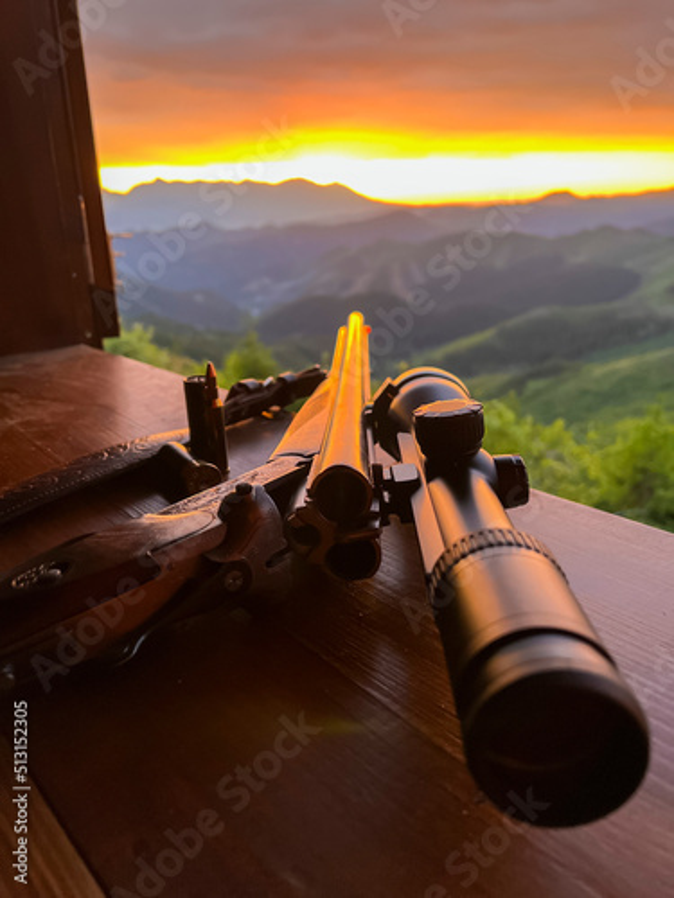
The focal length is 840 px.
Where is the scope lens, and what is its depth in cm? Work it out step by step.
Pixel: (554, 731)
Edge pixels: (502, 647), (604, 814)
Size in the image = √((604 - 502)² + (814 - 647)²) = 196 px
True size ≈ 4.9 cm
Depth = focal length · true size / size in the image = 840 · 4.9 / 196 = 21.0 cm
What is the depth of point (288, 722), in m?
0.31
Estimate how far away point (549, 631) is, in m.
0.21
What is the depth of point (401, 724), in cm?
30.6
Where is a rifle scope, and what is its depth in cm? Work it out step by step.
Pixel: (511, 620)
Edge pixels: (410, 372), (586, 821)
Size in the image = √((586 - 410)² + (821 - 372)²) = 482 px
True size ≈ 12.4 cm
Depth = focal length · true size / size in the image = 840 · 12.4 / 482 = 21.6 cm
